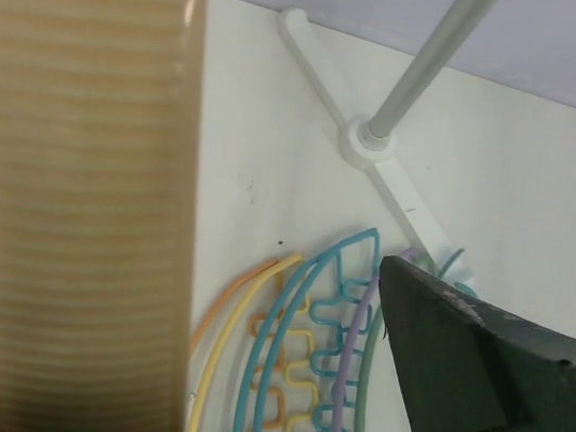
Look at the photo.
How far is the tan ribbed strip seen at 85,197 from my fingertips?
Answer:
3.8 inches
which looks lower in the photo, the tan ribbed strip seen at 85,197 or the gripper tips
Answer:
the gripper tips
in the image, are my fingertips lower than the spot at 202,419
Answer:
no
